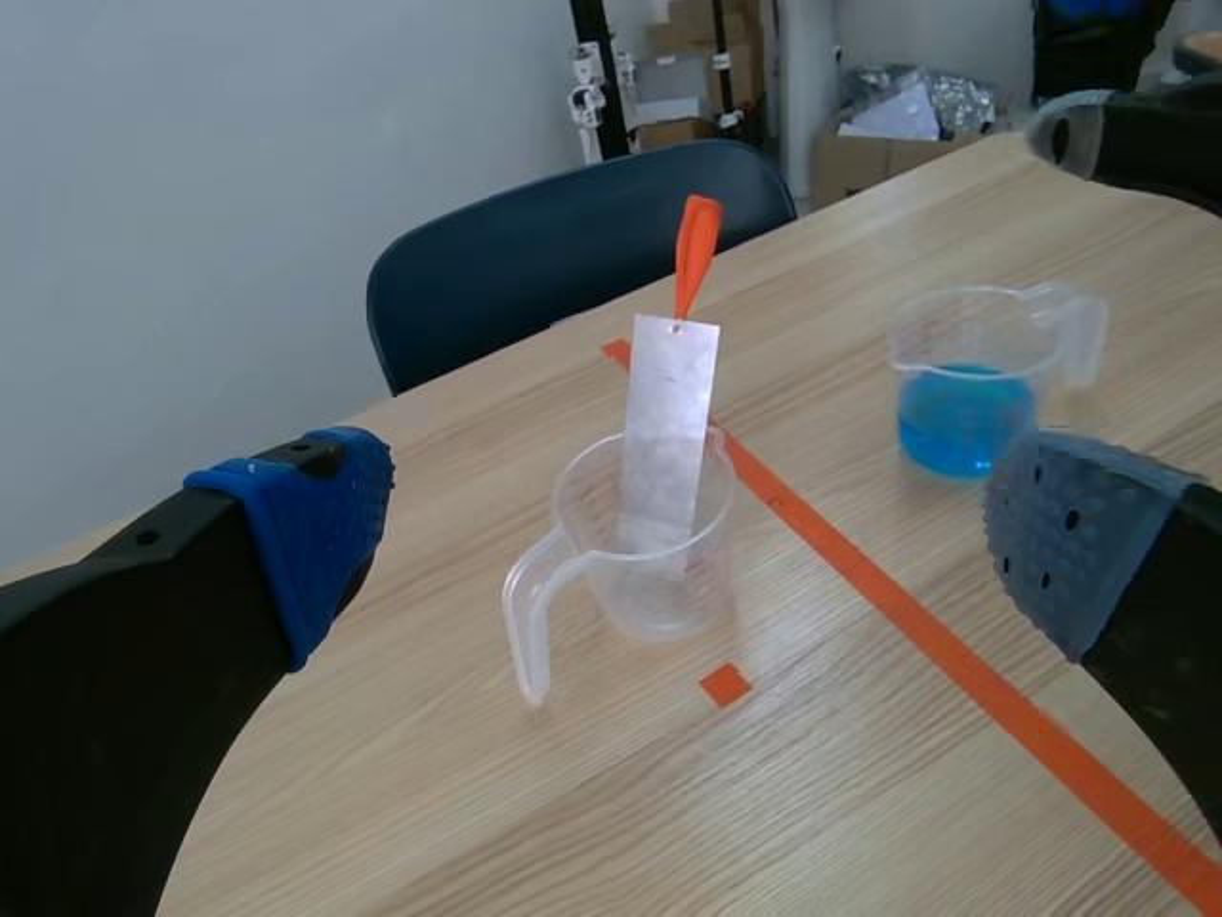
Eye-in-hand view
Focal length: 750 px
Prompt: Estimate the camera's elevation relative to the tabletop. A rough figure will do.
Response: 34 centimeters

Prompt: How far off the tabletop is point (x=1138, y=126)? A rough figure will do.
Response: 23 centimeters

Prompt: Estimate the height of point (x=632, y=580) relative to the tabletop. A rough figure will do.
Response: 7 centimeters

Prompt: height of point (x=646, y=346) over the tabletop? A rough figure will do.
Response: 13 centimeters

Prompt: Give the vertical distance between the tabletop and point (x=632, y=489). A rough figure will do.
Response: 6 centimeters

